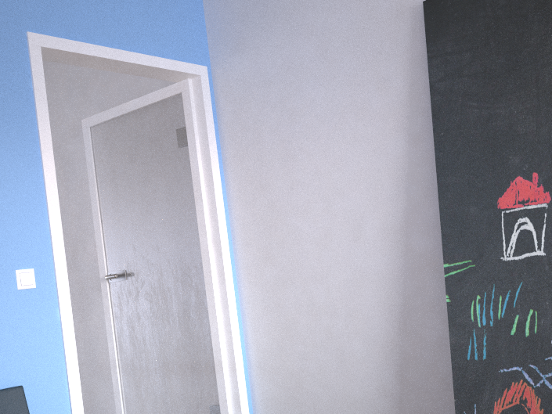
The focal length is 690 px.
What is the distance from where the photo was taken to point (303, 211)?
11.1 feet

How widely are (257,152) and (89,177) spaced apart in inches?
49.3

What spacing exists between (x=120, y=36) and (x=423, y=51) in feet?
4.68

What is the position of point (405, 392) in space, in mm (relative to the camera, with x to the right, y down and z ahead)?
(571, 813, 2994)

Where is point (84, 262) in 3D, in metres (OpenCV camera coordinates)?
(-1.28, 0.37, 4.62)

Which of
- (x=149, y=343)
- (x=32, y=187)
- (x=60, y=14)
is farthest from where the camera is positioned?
(x=149, y=343)

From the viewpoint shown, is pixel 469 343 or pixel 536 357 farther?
pixel 469 343

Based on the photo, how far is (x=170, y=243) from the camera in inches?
151

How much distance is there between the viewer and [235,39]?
3.67m

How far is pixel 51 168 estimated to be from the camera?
2.95 metres

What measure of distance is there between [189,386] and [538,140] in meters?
2.23

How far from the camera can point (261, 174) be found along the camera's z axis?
11.7 feet

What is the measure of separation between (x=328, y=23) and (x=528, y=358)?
1732mm

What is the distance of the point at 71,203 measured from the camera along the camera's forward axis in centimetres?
471

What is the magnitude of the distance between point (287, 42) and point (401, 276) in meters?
1.27

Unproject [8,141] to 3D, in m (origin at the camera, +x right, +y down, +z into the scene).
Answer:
(-1.09, -0.27, 2.84)

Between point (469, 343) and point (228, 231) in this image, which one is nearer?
point (469, 343)

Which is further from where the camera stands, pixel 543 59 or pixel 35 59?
pixel 35 59

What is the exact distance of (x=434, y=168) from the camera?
9.55 feet

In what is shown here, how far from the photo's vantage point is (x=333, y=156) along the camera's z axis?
10.7 feet

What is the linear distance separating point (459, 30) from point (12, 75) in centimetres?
181

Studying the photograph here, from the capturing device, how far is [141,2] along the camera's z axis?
3499mm

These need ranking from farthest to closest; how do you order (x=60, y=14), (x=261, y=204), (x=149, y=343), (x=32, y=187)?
1. (x=149, y=343)
2. (x=261, y=204)
3. (x=60, y=14)
4. (x=32, y=187)
